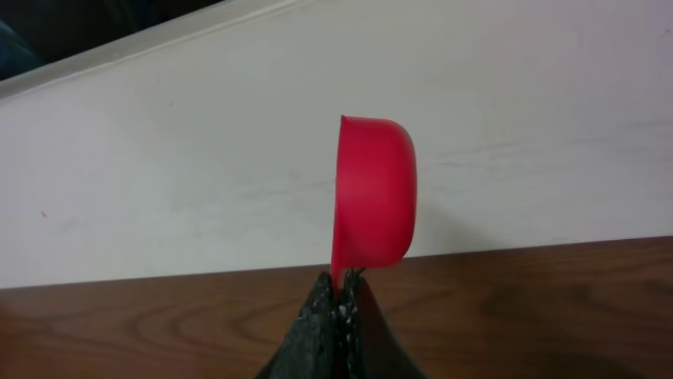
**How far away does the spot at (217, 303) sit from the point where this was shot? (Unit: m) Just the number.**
0.525

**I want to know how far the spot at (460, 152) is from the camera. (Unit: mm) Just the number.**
398

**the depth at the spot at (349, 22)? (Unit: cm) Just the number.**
34.7

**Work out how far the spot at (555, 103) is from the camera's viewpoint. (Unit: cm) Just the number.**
35.3

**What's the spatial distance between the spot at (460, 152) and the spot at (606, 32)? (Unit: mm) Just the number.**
170

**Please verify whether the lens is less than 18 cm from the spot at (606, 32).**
No

